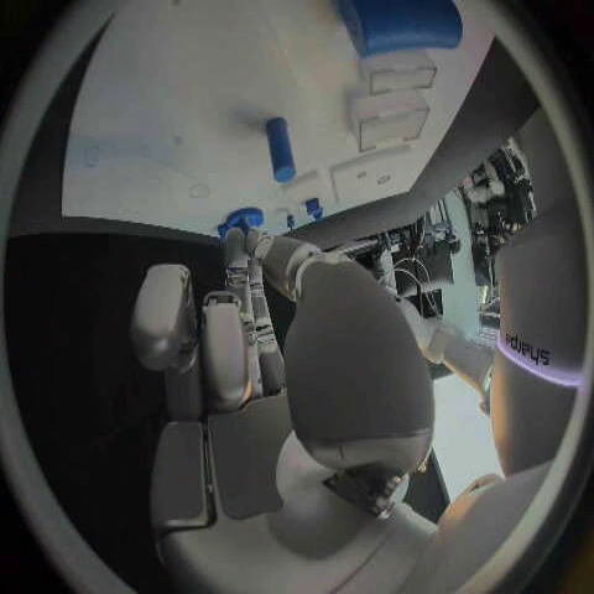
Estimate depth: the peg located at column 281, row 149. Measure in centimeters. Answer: Approximately 9.7cm.
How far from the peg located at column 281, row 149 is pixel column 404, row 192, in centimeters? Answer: Approximately 33.4cm.
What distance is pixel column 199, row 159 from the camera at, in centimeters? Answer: Approximately 11.2cm.
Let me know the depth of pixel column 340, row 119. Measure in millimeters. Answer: Approximately 111mm.
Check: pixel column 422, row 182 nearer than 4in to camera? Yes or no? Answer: No.
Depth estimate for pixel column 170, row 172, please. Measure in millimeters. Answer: Approximately 112mm.
